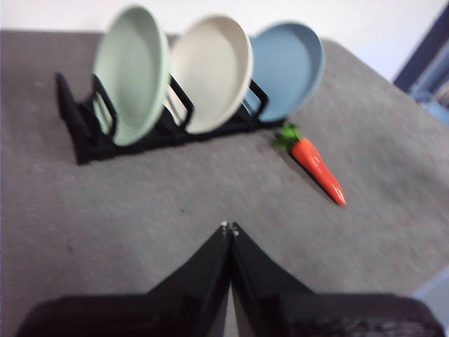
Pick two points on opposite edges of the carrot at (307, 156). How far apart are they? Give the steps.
Actual span ≈ 14.9 cm
Edge pixels: (282, 132), (342, 189)
Span in pixels = √((342 - 282)² + (189 - 132)²) = 83 px
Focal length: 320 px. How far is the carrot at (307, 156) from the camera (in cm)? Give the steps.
Distance = focal length × actual span / span in pixels = 320 × 14.9 / 83 = 57.4 cm
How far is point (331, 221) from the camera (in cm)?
51.5
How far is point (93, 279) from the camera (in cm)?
35.5
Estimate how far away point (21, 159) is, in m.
0.436
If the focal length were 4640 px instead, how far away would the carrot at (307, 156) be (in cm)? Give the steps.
Distance = focal length × actual span / span in pixels = 4640 × 14.9 / 83 = 833.0 cm
